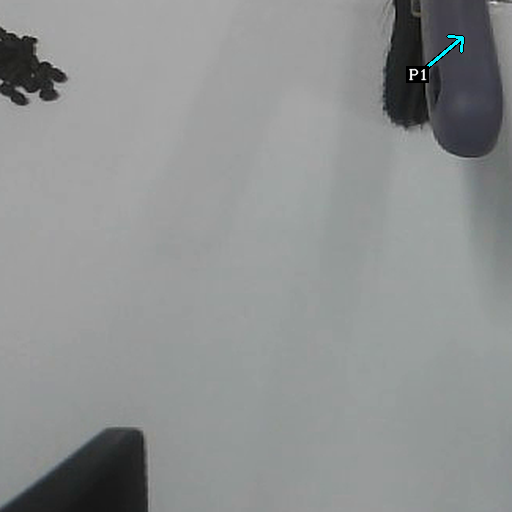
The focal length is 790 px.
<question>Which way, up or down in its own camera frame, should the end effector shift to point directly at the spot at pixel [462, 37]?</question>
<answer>It's up.</answer>
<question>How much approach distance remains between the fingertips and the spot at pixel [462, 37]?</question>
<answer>Approximately 22.1 centimetres.</answer>
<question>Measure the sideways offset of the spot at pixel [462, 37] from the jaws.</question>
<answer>Roughly 4.5 centimetres to the right for the spot at pixel [462, 37].</answer>
